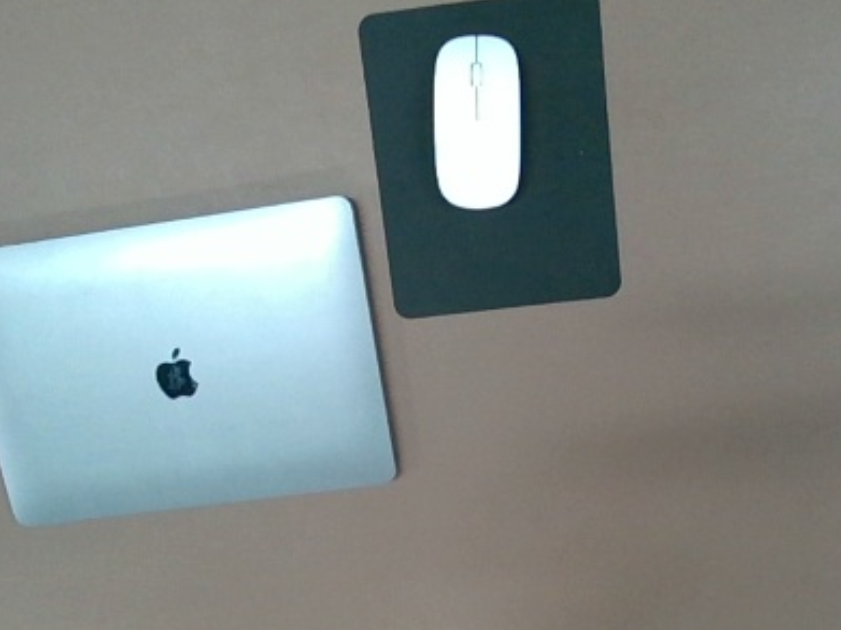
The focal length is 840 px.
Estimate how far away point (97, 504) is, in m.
0.65
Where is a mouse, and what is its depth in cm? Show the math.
Position in the image: (478, 91)
Endpoints: (476, 35), (476, 209)
Apparent size = 209 − 35 = 174 px
Physical size ≈ 11.4 cm
Depth = focal length × physical size / apparent size = 840 × 11.4 / 174 = 55.0 cm
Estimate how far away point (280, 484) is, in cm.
63.6
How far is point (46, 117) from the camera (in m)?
0.59
